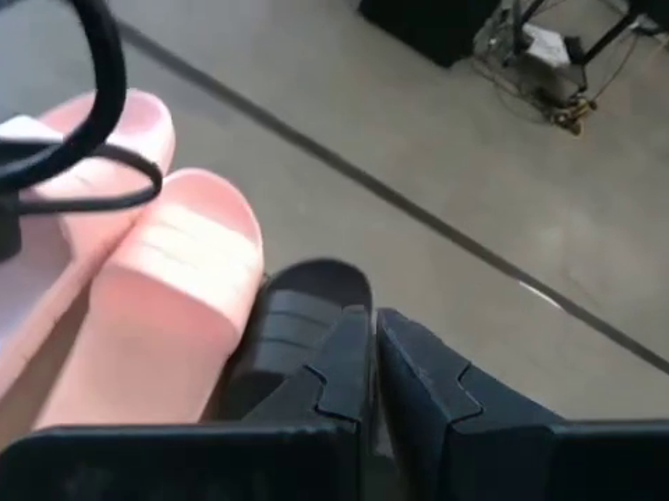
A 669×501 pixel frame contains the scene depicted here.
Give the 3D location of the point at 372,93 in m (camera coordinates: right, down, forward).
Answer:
(0.182, -0.740, 2.138)

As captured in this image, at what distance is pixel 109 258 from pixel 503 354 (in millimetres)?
1664

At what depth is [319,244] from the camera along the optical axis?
63.45 inches

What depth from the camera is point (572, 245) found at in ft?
7.176

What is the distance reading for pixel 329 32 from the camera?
2239 mm

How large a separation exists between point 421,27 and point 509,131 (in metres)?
0.726

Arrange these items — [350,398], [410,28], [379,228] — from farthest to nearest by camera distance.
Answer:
[410,28] > [379,228] > [350,398]

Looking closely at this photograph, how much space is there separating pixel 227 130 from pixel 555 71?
2163mm

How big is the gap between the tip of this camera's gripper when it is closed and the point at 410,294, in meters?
1.580

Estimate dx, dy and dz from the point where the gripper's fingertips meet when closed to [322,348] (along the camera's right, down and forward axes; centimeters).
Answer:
(-1.4, -0.1, -2.7)

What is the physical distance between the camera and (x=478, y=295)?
1.789 metres

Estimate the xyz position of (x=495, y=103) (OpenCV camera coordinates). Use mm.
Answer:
(907, -828, 2533)

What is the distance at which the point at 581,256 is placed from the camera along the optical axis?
7.147 feet

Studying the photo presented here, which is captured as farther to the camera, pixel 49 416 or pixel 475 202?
pixel 475 202

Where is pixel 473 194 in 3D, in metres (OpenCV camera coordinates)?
(0.640, -0.260, 2.083)

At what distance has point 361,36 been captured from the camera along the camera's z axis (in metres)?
2.322

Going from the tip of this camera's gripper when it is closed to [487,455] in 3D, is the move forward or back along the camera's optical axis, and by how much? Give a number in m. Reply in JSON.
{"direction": "back", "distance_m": 0.061}

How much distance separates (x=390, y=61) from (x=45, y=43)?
1.517m

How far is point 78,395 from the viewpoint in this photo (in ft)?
0.838

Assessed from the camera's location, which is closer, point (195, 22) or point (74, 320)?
point (74, 320)

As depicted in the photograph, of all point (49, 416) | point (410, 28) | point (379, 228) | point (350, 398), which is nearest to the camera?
point (350, 398)

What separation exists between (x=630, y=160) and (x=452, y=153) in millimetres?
1509

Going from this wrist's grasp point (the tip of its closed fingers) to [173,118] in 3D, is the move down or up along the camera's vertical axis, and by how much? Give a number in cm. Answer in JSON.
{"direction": "up", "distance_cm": 48.9}

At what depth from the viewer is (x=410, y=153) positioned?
2.043 metres

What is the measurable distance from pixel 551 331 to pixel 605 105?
6.828 feet

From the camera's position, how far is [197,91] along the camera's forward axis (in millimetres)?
1728
